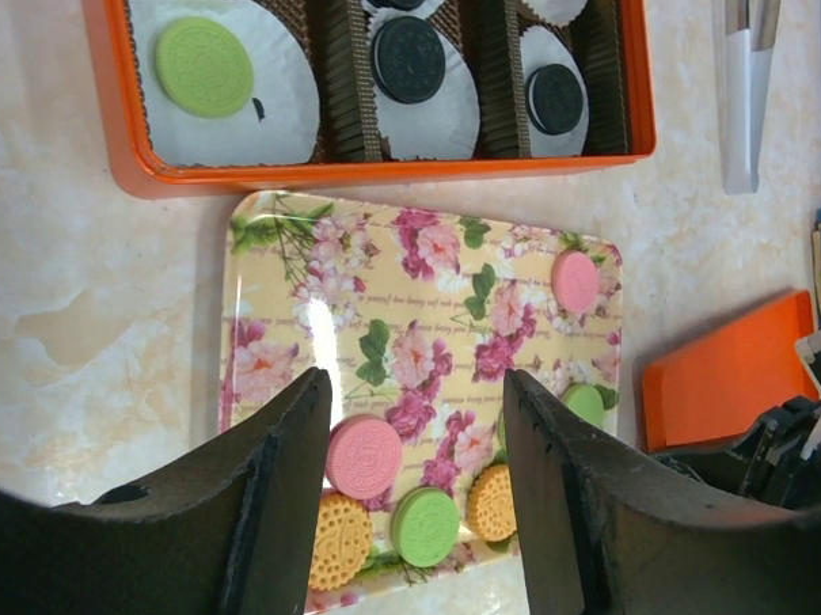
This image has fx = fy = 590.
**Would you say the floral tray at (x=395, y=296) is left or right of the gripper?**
left

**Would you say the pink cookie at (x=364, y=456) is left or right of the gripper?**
left

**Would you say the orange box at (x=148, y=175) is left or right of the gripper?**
left

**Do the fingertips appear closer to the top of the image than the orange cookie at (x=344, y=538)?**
yes

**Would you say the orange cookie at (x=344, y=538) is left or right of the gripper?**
left

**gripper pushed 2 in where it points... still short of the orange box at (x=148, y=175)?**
yes

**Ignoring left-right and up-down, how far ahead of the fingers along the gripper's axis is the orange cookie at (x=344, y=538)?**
0.024 m

